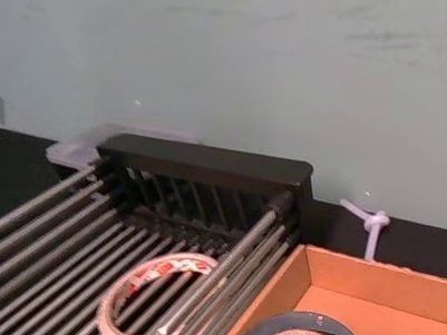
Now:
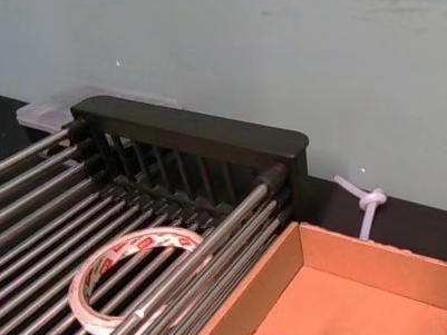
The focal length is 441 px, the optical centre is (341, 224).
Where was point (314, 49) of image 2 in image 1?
[317, 84]
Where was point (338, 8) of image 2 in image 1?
[337, 46]
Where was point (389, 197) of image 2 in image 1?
[392, 218]
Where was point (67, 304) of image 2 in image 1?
[95, 326]
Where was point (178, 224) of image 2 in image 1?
[196, 249]
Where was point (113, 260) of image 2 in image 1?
[136, 285]
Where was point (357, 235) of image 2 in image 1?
[361, 255]
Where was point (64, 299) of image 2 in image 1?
[92, 322]
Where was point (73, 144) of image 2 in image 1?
[98, 178]
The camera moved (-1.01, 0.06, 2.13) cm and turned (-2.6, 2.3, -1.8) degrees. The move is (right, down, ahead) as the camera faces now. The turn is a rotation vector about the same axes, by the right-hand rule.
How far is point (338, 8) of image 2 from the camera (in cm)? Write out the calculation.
Match in image 1: (337, 46)
Lens distortion: small
Without the rotation = (337, 46) rotated by (2.6, -2.3, 1.8) degrees = (325, 22)
Parallax in y = 22 − 8 = 14 px
Pixels from centre = 22 − 224 = -202 px
Depth = (focal length × move down − pixels from centre × move ahead) / parallax = (441 × 0.06 − (-202) × 2.13) / 14 = (26.46 − (-430.26)) / 14 = 456.72 / 14 = 32.6 cm
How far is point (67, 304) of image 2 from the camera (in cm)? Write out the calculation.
Match in image 1: (95, 326)
Lens distortion: small
Without the rotation = (95, 326) rotated by (2.6, -2.3, 1.8) degrees = (71, 299)
Parallax in y = 299 − 304 = -5 px, too small to triangulate
Depth ≈ 29.3 cm
